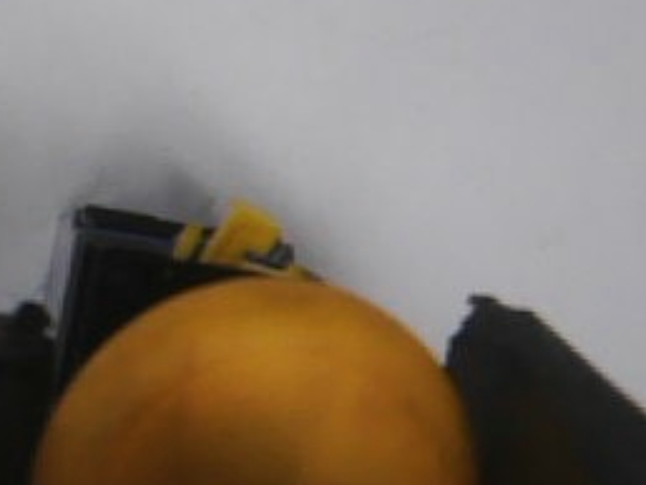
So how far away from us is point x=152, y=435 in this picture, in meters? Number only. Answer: 0.102
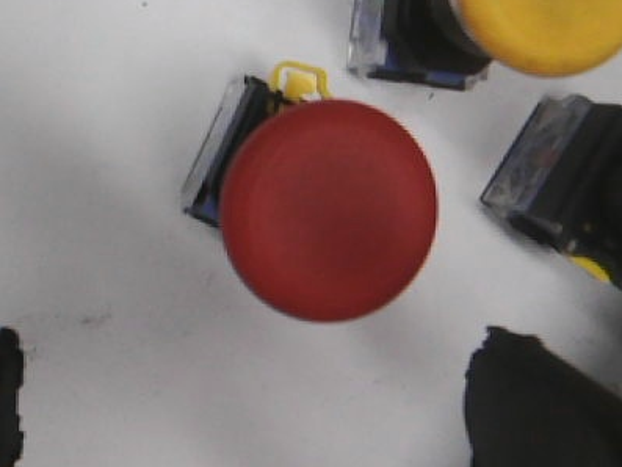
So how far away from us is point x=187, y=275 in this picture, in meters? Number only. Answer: 0.204
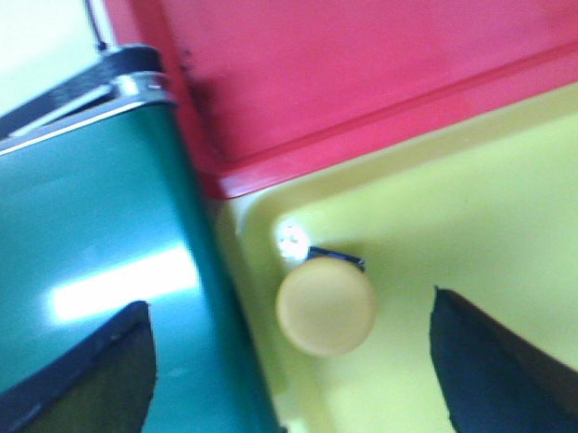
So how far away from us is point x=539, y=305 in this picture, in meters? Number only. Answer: 0.243
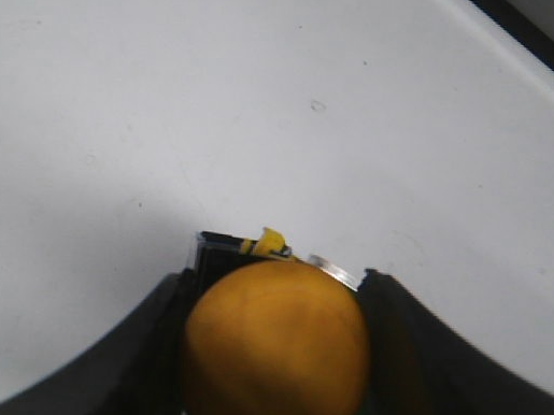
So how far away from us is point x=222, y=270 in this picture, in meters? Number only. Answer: 0.143
